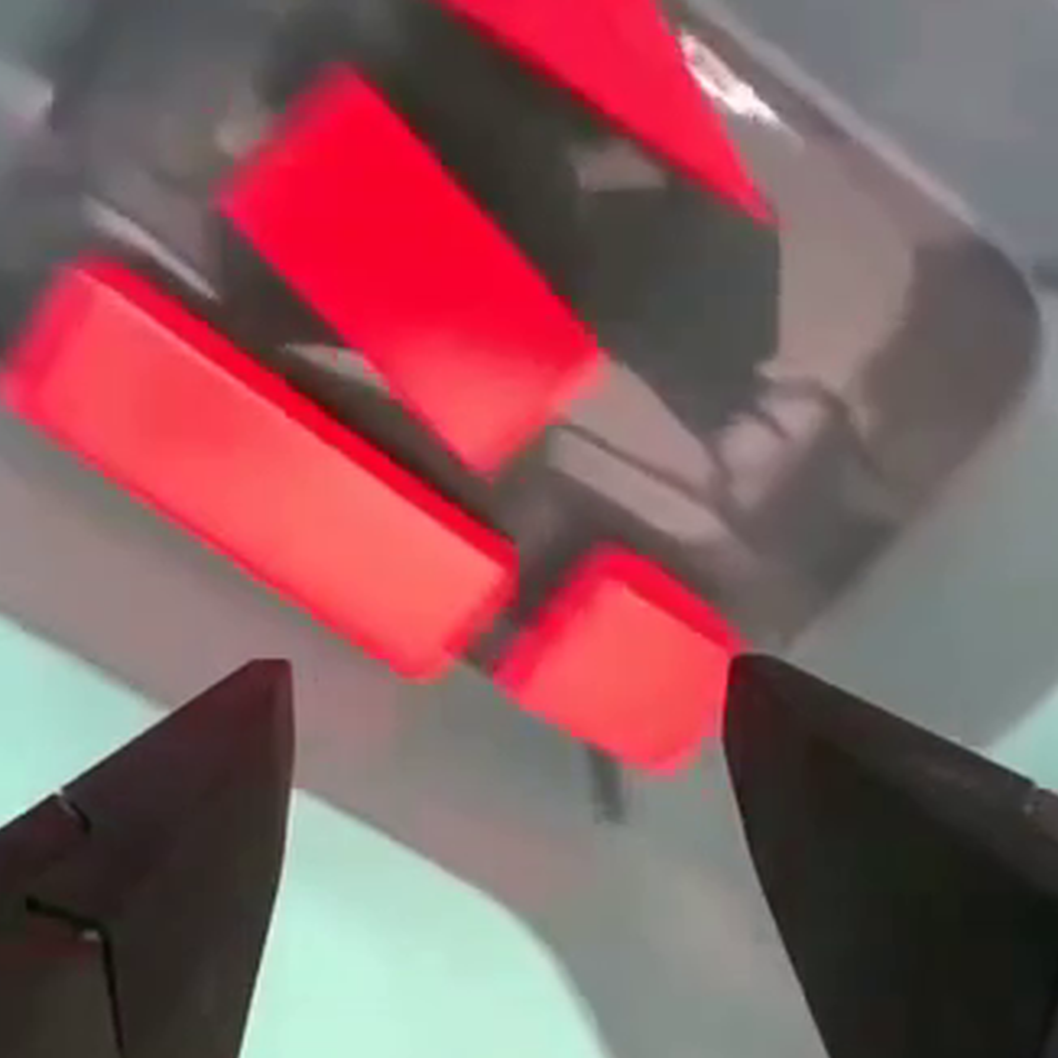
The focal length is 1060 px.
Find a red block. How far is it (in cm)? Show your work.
Location: (128, 378)
Edges: (36, 317), (482, 625)
Size in pixels = √((482 - 36)² + (625 - 317)²) = 542 px
Real size ≈ 9.4 cm
Depth = focal length · real size / size in pixels = 1060 · 9.4 / 542 = 18.4 cm
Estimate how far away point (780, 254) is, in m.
0.182
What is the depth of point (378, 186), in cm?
16.7
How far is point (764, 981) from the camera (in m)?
0.245
